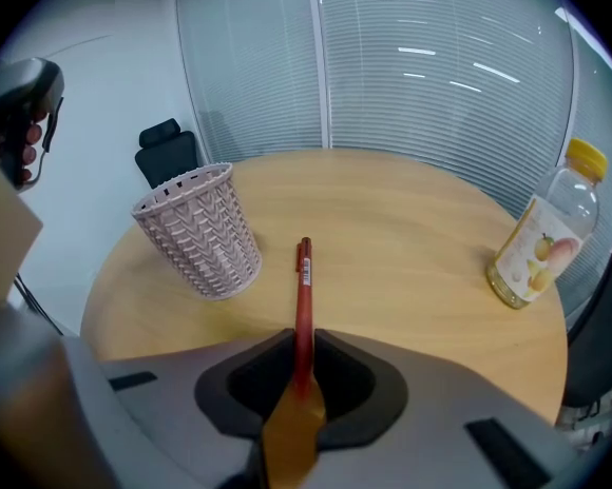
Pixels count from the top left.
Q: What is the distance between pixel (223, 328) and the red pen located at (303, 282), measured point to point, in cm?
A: ~8.0 cm
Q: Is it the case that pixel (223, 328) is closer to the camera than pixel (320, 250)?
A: yes
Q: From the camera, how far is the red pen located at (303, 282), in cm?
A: ~13.6 cm
